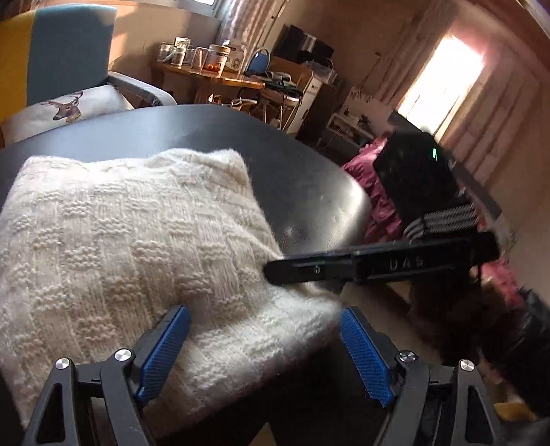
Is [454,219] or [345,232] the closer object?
[454,219]

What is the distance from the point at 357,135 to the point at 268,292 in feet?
8.578

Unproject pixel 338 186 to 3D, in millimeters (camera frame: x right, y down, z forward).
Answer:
(139, -82, 494)

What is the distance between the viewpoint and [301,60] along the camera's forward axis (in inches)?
77.85

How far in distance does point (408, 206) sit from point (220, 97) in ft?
4.408

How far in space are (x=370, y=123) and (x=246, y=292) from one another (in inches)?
108.47

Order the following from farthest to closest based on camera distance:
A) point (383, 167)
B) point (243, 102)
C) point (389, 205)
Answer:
point (243, 102)
point (389, 205)
point (383, 167)

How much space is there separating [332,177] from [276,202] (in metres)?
0.226

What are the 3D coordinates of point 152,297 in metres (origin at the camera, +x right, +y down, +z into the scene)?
(-0.065, 0.039, 0.107)

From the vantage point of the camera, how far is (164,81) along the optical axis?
1106 millimetres

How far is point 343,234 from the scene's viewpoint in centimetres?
35.7

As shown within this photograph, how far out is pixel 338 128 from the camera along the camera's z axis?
2.425 metres

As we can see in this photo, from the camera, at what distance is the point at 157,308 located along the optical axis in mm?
107

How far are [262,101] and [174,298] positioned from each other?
1728 mm

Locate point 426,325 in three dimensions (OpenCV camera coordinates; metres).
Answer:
(0.114, 0.073, 0.134)

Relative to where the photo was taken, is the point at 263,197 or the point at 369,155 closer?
the point at 263,197

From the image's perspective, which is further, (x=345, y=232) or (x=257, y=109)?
(x=257, y=109)

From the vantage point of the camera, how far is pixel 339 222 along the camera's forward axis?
378 millimetres

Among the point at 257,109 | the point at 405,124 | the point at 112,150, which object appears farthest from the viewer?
the point at 405,124

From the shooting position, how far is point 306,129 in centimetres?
252.0

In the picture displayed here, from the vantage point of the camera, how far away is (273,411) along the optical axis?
0.140 m

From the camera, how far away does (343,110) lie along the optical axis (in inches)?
94.59

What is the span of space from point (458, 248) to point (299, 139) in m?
2.545
